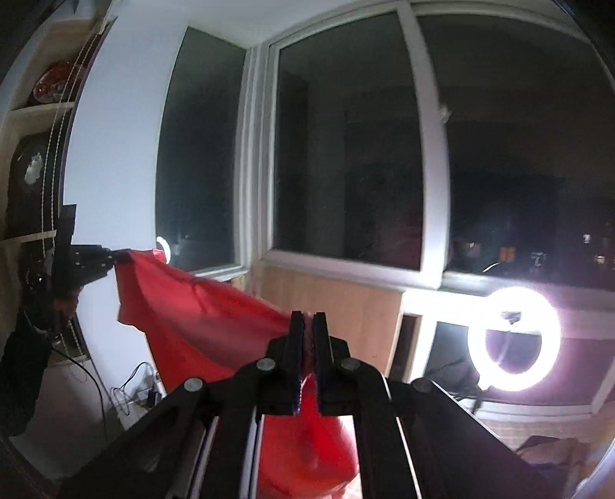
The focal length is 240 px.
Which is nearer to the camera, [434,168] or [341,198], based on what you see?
[434,168]

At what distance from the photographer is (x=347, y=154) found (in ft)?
2.458

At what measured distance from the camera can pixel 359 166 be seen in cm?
73.2

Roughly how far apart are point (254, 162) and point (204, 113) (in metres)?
0.303

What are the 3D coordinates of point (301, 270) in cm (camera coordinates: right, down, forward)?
(-2.6, 4.2, 82.2)

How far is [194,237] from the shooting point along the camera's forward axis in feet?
2.679

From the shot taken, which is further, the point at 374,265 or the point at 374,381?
the point at 374,265

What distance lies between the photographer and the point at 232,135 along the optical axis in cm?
85.9

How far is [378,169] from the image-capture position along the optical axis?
2.293 ft

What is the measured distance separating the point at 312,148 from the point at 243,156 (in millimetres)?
275

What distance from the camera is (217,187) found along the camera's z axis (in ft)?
2.805

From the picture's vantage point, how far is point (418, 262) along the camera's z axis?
659mm

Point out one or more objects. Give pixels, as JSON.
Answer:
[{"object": "garment", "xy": [200, 319]}, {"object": "window", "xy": [346, 154]}, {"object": "ring light", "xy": [515, 338]}]

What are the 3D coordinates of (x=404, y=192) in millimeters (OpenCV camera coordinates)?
(288, -197, 661)

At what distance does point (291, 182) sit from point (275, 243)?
257 millimetres

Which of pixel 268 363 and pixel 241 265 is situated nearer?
pixel 268 363

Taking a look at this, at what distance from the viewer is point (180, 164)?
28.85 inches

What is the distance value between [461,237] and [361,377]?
0.685 meters
